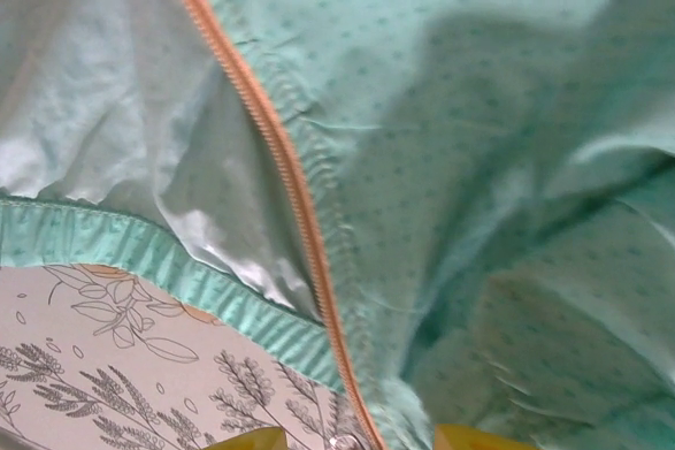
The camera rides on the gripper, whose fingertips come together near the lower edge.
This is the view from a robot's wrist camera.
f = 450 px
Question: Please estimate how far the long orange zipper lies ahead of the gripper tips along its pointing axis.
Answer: ~5.4 centimetres.

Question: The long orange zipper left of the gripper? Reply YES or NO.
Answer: YES.

